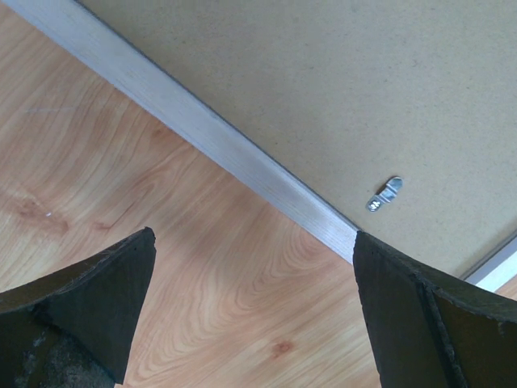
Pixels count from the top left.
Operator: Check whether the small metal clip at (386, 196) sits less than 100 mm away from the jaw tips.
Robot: yes
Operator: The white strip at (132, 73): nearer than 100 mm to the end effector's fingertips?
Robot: yes
